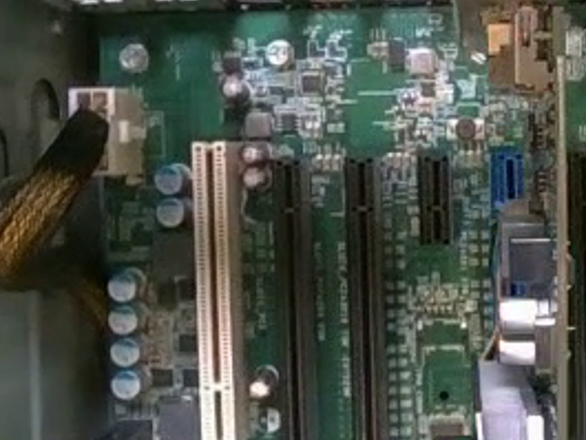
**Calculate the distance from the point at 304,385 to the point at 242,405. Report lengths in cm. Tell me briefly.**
Best guess: 1.8 centimeters.

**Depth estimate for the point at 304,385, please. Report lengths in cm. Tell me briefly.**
About 25.2 centimeters.

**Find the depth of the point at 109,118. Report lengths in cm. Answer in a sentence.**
The camera is 23.3 centimeters from the point at 109,118.

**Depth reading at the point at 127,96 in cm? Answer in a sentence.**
That's 24.7 centimeters.

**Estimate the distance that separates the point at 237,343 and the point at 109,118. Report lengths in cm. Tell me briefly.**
Roughly 6.9 centimeters.

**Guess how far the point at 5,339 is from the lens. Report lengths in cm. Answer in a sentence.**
It's 22.3 centimeters away.

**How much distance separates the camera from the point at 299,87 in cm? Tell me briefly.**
Maybe 24.9 centimeters.

